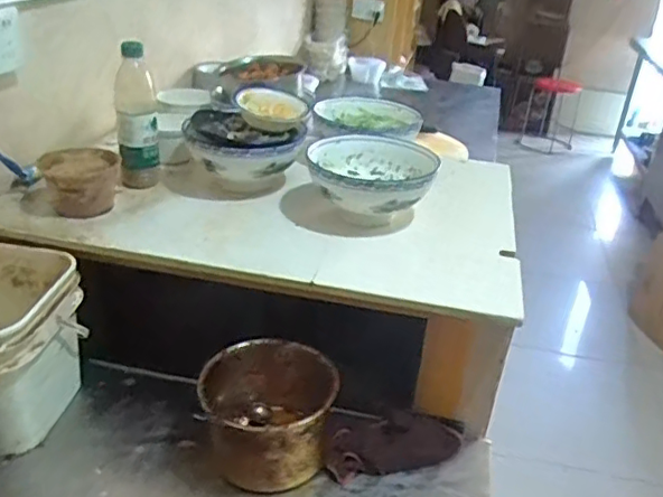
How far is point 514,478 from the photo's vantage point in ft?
6.234

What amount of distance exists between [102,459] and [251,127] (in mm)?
524

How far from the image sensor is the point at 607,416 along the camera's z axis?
81.02 inches

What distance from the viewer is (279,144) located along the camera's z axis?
0.954 metres

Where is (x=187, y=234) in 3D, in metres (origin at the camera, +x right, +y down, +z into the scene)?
(-0.197, -0.019, 0.881)

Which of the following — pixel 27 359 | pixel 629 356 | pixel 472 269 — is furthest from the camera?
pixel 629 356

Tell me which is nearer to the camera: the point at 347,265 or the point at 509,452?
the point at 347,265

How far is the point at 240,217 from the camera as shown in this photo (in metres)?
0.943

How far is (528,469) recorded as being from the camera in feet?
6.275

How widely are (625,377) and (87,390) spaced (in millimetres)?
1879

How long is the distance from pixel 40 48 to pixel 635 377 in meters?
2.068

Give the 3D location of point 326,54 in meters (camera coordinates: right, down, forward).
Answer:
(-0.019, -0.735, 2.438)

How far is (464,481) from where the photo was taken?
839 mm

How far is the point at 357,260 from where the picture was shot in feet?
2.849

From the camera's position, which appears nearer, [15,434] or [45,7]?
[15,434]

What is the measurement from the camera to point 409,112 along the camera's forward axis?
1182 mm

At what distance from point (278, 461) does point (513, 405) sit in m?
1.483

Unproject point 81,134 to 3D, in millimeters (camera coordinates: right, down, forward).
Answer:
(-430, -195, 1107)

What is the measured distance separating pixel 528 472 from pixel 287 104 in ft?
4.625

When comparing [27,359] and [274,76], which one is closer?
[27,359]

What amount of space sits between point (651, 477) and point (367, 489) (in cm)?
144.8

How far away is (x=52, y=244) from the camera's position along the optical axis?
2.825 feet

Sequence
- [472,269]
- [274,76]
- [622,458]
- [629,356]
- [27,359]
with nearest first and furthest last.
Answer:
[27,359], [472,269], [274,76], [622,458], [629,356]
